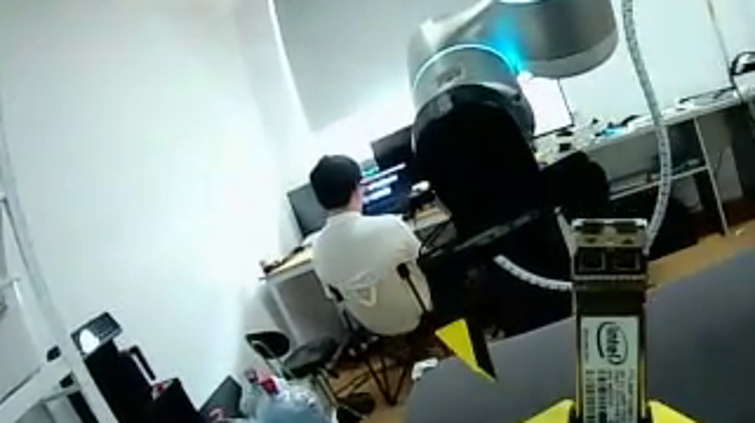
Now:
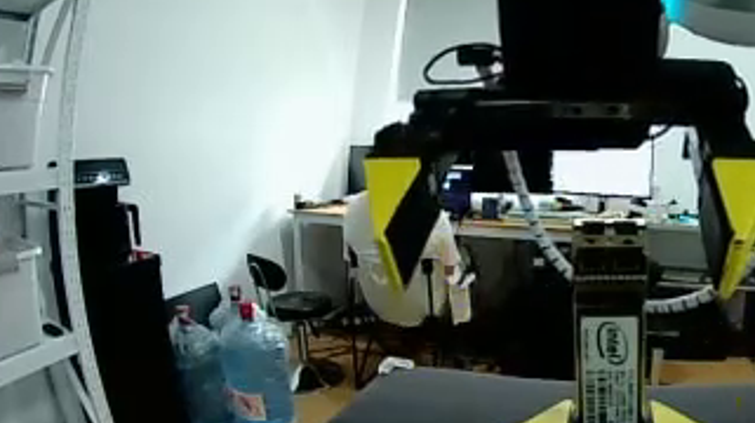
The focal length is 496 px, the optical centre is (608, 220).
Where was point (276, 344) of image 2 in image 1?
[307, 401]
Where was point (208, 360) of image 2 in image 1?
out of view
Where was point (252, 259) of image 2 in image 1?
[251, 338]
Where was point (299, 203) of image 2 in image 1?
[267, 267]
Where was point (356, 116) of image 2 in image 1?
[282, 164]
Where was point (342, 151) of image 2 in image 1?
[283, 202]
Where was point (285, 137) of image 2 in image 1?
[228, 215]
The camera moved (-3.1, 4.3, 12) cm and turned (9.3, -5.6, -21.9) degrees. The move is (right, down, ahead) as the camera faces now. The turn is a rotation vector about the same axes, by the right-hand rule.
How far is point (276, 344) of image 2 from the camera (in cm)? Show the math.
In image 1: (307, 401)
Lens distortion: too large to triangulate
Depth ≈ 147.8 cm
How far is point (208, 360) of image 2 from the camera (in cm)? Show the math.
In image 1: out of view, so can't triangulate
Depth ≈ 128.8 cm
